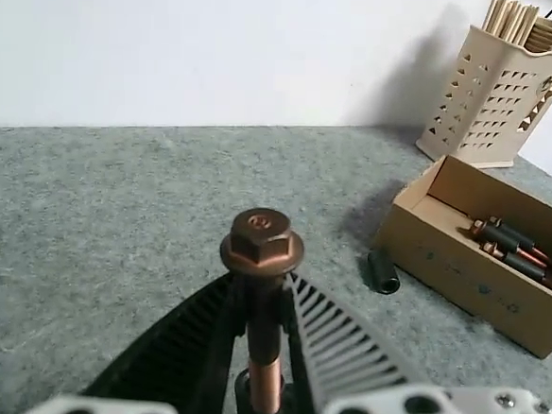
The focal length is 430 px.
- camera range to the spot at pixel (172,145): 42 centimetres
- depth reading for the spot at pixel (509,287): 30 centimetres
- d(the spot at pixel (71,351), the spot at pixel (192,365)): 17 centimetres
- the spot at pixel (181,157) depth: 41 centimetres
